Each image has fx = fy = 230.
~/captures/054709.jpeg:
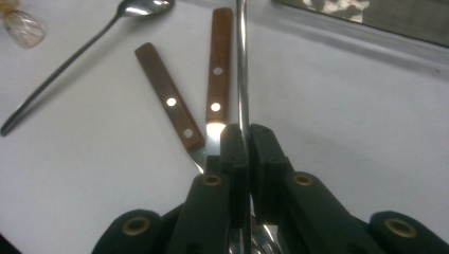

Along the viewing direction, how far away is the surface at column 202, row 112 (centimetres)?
The camera sees the surface at column 202, row 112 at a depth of 15.9 cm.
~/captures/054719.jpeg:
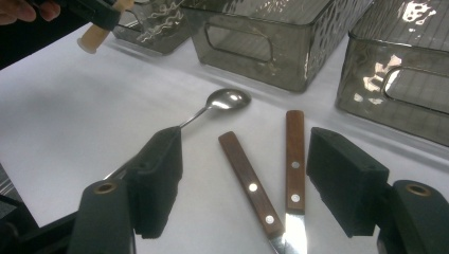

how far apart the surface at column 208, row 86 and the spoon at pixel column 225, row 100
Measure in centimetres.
The straight-line distance between the surface at column 208, row 86 and the spoon at pixel column 225, row 100 is 4.4 cm.
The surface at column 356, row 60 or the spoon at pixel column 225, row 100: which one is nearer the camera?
Between the spoon at pixel column 225, row 100 and the surface at column 356, row 60, the nearer to the camera turns out to be the surface at column 356, row 60.
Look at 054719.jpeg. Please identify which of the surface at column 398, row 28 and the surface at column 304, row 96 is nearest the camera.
Between the surface at column 304, row 96 and the surface at column 398, row 28, the nearer to the camera turns out to be the surface at column 304, row 96.
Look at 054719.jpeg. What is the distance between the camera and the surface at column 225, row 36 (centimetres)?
The camera sees the surface at column 225, row 36 at a depth of 26.0 cm.
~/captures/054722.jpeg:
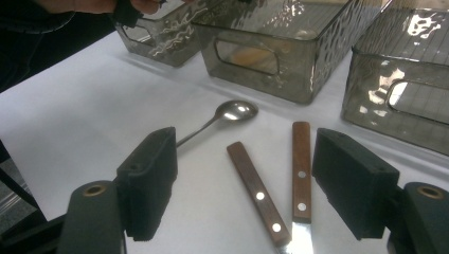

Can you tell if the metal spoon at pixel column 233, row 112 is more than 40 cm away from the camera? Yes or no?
No.
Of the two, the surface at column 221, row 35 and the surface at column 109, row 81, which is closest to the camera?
From the camera's viewpoint, the closer of the surface at column 221, row 35 and the surface at column 109, row 81 is the surface at column 221, row 35.
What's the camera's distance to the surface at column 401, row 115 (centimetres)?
Seen from the camera, the surface at column 401, row 115 lies at a depth of 18.1 cm.
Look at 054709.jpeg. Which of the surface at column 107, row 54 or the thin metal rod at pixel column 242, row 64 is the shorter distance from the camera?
Between the thin metal rod at pixel column 242, row 64 and the surface at column 107, row 54, the nearer to the camera turns out to be the thin metal rod at pixel column 242, row 64.
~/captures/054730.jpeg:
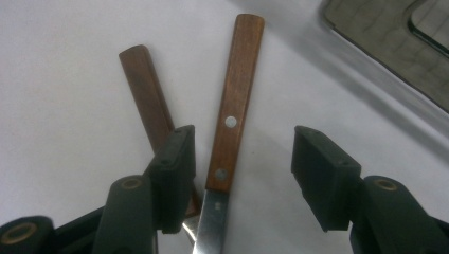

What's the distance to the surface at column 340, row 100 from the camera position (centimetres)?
From where the picture was taken, the surface at column 340, row 100 is about 13.0 cm away.
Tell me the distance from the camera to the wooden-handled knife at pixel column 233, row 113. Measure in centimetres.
The depth of the wooden-handled knife at pixel column 233, row 113 is 12.1 cm.
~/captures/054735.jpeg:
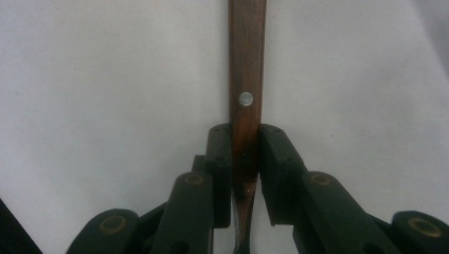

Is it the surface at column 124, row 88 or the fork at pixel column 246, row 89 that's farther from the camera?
Ranking the surface at column 124, row 88 and the fork at pixel column 246, row 89 by depth, the farther comes out as the surface at column 124, row 88.
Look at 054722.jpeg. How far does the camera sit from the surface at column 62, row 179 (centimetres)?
Looking through the camera, the surface at column 62, row 179 is about 24.8 cm away.
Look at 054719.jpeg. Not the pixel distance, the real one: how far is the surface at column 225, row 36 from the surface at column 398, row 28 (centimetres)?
From the surface at column 225, row 36 to the surface at column 398, row 28 it is 21.7 cm.
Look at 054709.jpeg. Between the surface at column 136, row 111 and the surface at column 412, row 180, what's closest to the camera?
Between the surface at column 136, row 111 and the surface at column 412, row 180, the one closer to the camera is the surface at column 412, row 180.
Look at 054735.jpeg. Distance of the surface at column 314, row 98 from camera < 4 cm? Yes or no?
No.
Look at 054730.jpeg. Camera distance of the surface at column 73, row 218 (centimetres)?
From the lens, the surface at column 73, row 218 is about 13.0 cm away.
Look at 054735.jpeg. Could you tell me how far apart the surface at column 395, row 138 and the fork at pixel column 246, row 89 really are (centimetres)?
distance from the surface at column 395, row 138 to the fork at pixel column 246, row 89 is roughly 8.4 cm
